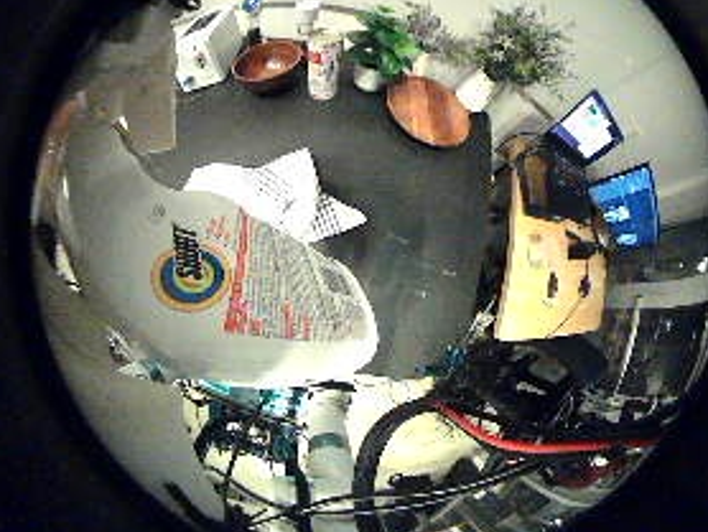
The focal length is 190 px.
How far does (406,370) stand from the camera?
0.435 m

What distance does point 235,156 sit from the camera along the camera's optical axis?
36.9cm

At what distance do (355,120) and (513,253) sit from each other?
23.96 inches

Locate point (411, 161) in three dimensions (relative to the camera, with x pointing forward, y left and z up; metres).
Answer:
(0.418, -0.141, 0.259)

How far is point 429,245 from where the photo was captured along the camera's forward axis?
0.430 m

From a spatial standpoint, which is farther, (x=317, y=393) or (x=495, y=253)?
(x=495, y=253)

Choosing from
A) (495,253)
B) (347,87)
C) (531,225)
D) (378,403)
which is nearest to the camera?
(347,87)

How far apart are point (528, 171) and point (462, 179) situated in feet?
1.170

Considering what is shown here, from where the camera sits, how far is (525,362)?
3.802ft

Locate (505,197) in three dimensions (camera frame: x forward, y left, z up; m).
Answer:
(0.914, -0.944, 0.398)

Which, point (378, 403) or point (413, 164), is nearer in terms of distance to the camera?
point (413, 164)

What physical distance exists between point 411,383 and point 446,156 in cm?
144.8

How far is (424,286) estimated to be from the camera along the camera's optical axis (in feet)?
1.415

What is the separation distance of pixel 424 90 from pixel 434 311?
2.030 feet

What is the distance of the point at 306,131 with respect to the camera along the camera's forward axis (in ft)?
1.265

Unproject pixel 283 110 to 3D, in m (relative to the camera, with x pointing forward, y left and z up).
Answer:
(0.375, 0.194, 0.381)

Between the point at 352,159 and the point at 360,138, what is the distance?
0.206ft

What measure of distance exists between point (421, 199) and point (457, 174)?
0.147 m

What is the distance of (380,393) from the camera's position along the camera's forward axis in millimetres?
1281

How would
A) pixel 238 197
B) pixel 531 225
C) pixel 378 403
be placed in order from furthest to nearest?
pixel 378 403
pixel 531 225
pixel 238 197

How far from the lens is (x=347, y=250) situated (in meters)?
0.409

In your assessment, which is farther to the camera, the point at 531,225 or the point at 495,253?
the point at 495,253

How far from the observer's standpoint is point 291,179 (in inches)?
12.56
